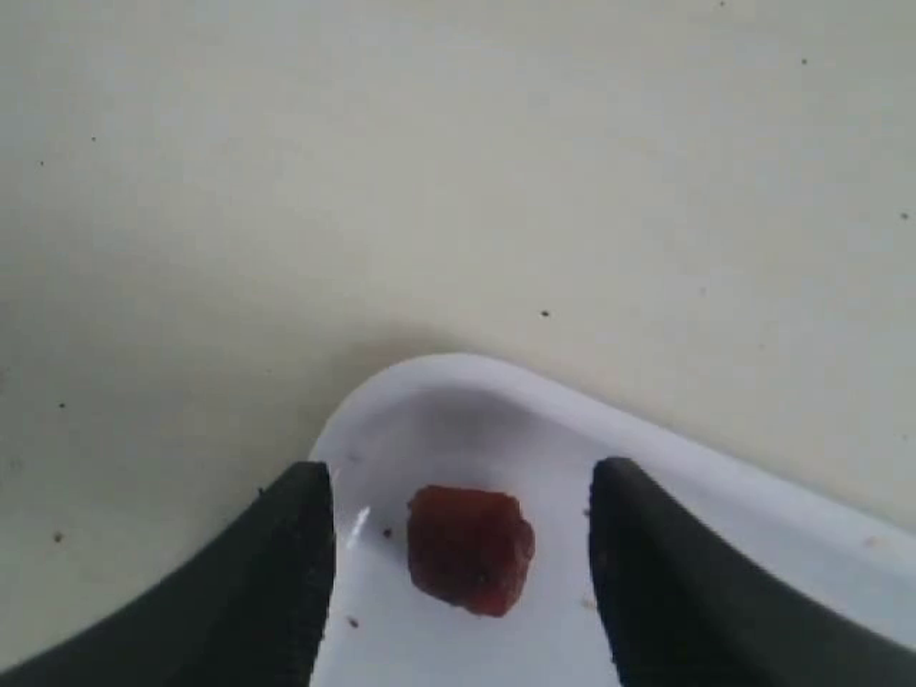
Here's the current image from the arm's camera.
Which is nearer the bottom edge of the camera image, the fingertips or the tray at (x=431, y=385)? the fingertips
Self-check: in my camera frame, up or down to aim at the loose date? down
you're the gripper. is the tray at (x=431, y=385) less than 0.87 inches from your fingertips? no
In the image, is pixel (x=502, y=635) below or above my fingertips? below
